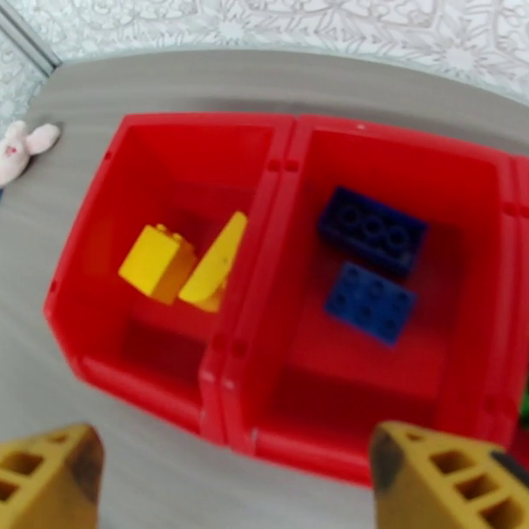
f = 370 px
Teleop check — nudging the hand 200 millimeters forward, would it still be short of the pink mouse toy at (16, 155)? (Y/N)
Y
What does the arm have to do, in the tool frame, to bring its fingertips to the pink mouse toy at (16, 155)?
left 259 millimeters, up 42 millimeters, forward 303 millimeters
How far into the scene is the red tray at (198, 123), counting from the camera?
201 millimeters
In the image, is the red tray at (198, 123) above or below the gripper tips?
above
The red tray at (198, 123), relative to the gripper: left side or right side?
left
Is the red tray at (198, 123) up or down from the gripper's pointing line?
up
